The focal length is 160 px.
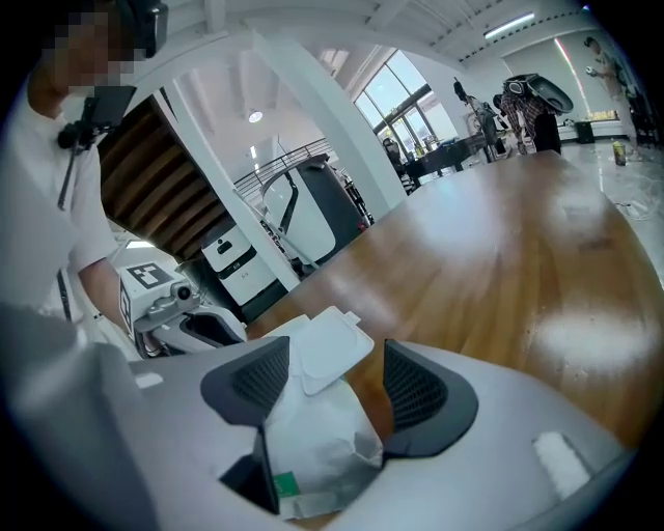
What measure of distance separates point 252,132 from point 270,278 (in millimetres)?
6382

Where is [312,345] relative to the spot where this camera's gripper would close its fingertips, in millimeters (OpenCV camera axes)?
(-14, 31, 42)

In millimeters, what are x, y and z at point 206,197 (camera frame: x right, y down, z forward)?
(-1804, -944, 1778)

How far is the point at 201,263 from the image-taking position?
1.640 m

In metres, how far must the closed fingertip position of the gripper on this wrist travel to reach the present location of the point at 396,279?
0.158

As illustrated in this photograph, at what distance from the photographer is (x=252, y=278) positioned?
1576 mm

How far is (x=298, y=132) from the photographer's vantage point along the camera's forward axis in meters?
5.515

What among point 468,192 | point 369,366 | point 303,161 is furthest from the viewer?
point 303,161

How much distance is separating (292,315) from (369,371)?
0.225 meters

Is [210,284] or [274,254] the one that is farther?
[210,284]

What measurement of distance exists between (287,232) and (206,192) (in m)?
1.664

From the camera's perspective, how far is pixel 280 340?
3.47 inches

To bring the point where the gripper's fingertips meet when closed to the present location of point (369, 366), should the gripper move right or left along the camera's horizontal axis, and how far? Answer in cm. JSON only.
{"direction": "right", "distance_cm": 4.1}

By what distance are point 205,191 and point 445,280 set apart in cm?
267.9

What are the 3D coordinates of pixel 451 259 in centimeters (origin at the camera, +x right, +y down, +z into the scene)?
(15.9, -0.5, 18.3)

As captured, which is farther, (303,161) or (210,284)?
(210,284)

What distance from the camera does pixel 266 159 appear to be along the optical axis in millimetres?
5584

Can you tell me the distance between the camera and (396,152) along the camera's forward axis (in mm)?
2839

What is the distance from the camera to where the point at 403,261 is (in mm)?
254

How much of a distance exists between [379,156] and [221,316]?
116.6cm

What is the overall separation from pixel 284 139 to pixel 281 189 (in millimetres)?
6494

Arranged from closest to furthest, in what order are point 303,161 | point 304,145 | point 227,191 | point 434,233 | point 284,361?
point 284,361 < point 434,233 < point 227,191 < point 303,161 < point 304,145

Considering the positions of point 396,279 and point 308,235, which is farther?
point 308,235

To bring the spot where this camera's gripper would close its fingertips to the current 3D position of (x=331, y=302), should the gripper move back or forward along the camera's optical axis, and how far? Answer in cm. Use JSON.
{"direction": "forward", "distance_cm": 16.9}

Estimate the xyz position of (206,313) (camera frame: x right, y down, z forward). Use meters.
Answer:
(-0.166, 0.065, 0.167)

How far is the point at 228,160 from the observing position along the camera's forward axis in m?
4.785

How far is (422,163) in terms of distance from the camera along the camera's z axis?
105.2cm
